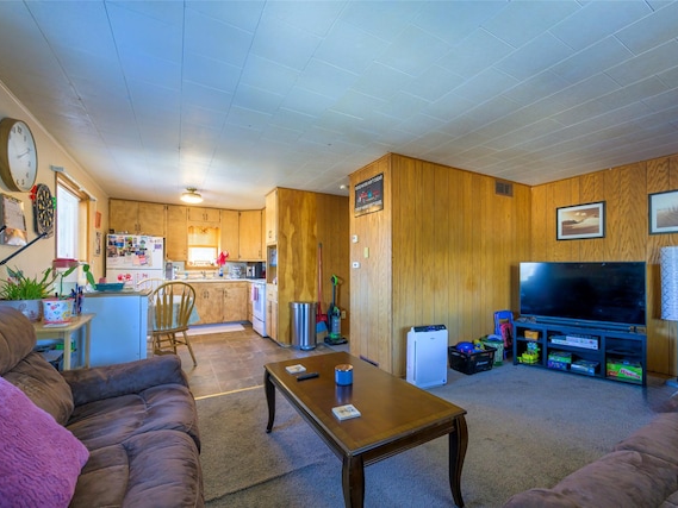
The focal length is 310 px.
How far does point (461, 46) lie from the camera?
1699mm

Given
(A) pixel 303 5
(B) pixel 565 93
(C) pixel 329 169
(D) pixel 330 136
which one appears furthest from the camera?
(C) pixel 329 169

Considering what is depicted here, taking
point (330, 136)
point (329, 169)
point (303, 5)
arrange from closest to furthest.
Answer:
point (303, 5), point (330, 136), point (329, 169)

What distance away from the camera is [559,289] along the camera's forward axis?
11.8ft

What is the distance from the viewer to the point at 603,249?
3.74m

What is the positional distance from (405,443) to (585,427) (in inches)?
72.0

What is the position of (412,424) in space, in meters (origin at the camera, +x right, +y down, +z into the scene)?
(0.35, 0.80, 1.42)

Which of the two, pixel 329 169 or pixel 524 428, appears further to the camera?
pixel 329 169

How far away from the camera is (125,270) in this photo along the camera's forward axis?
5.58 m

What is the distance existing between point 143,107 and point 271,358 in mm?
3054

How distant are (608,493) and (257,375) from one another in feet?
10.3

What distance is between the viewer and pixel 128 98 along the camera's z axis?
231 cm

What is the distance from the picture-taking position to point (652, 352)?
3.33 m

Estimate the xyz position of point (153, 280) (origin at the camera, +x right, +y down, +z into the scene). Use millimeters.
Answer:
(-3057, 429, 5243)

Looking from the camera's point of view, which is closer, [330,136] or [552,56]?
[552,56]

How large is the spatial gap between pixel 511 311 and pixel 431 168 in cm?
247

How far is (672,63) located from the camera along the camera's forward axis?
5.82 ft

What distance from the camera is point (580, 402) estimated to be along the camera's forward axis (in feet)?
8.65

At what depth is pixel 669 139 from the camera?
2.80 metres

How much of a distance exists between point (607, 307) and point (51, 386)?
4.68 metres

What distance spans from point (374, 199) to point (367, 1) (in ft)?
7.27

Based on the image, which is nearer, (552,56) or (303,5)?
(303,5)

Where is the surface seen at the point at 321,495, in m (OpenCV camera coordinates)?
(-0.09, 1.28, 1.63)
